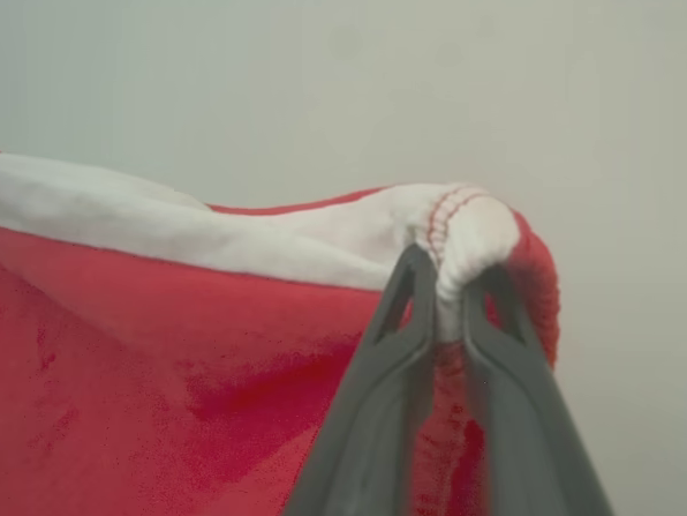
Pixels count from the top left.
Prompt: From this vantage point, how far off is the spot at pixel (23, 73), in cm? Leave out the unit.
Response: 71.0

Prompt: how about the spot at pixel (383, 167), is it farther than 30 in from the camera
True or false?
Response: False.

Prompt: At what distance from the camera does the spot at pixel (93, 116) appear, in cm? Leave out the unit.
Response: 65.7

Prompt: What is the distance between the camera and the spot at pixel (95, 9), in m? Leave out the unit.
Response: 0.626

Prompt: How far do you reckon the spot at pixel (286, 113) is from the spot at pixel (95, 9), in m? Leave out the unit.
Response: 0.257

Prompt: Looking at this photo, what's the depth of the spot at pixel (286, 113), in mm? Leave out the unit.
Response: 519

